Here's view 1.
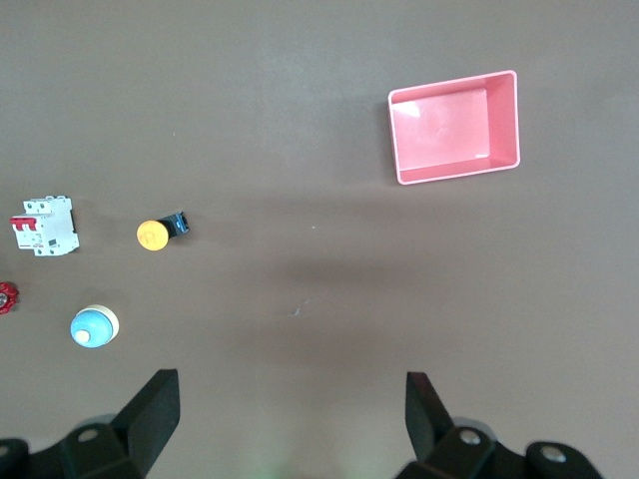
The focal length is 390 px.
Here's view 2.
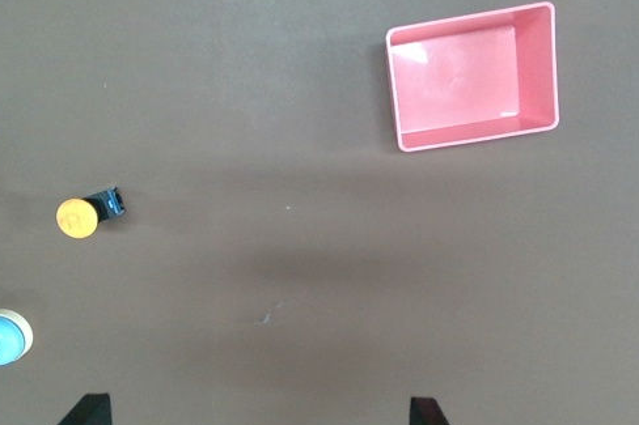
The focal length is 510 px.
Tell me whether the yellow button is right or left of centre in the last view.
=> Left.
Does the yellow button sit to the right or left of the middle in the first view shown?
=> Left.
